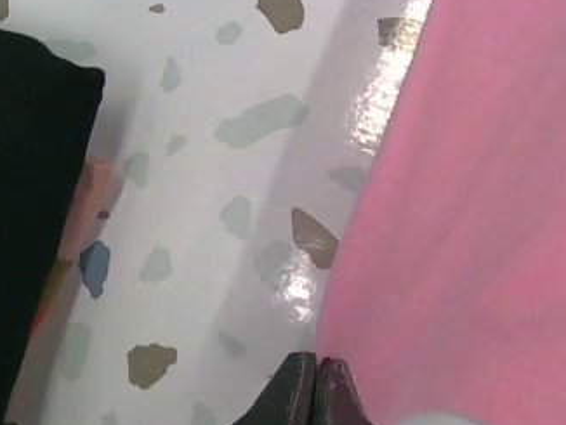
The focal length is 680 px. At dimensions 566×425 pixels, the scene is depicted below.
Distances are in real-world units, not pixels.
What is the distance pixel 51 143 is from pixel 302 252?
8.5cm

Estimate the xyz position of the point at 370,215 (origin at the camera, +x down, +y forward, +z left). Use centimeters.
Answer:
(0.1, 21.9, -2.9)

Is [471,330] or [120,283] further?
[120,283]

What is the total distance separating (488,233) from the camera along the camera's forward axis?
0.689 ft

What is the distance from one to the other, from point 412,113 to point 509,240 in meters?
0.051

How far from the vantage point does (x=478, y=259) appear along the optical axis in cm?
21.0

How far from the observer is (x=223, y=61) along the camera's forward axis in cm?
23.5

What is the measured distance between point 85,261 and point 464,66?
0.144 meters

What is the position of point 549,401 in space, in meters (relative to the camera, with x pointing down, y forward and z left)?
(0.062, 0.209, -0.087)

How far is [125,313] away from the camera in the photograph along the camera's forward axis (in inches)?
9.51

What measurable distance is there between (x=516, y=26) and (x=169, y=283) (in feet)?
0.467

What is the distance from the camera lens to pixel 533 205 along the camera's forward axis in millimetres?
208

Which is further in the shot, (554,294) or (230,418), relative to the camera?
(230,418)

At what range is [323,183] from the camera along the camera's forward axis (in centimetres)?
23.0

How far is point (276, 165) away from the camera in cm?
23.3

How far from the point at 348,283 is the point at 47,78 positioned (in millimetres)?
110

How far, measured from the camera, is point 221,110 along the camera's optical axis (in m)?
0.235

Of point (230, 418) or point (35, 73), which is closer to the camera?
point (35, 73)

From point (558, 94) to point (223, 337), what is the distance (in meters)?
0.137

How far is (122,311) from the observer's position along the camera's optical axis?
0.242 m

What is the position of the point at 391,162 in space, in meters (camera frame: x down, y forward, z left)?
(-0.016, 0.218, -0.035)
